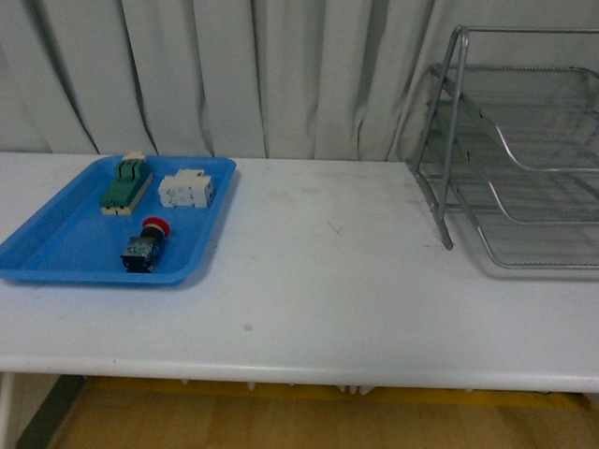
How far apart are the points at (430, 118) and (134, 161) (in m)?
0.516
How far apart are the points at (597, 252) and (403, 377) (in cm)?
30.0
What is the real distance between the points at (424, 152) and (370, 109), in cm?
12.5
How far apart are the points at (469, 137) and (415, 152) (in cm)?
20.6
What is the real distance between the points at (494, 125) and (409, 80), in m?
0.259
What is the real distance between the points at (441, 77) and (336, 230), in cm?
29.0
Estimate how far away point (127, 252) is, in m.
0.467
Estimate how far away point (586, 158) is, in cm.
62.4
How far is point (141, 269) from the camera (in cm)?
46.1
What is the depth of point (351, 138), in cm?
70.3
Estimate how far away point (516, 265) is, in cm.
43.9
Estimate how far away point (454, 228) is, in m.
0.564
